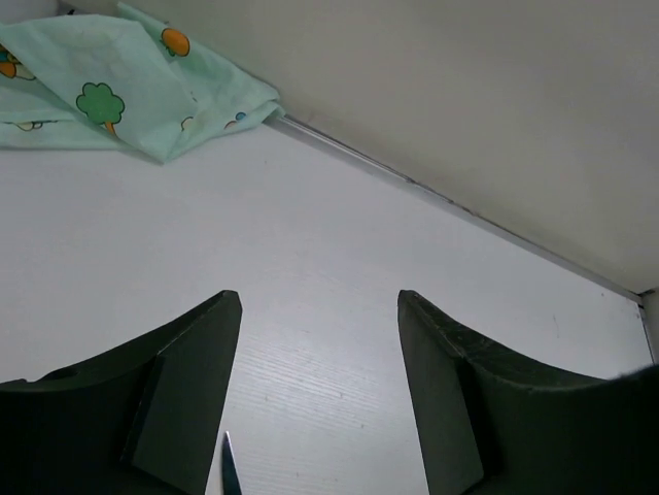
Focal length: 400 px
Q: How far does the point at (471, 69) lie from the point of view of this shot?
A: Somewhere near 50.4 cm.
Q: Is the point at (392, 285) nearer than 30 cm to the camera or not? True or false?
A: False
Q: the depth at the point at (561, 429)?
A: Close to 4.9 cm.
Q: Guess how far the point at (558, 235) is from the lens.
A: Maybe 75.2 cm.
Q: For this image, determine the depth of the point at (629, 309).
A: I'd say 81.5 cm.
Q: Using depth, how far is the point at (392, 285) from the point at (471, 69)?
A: About 29.4 cm apart.
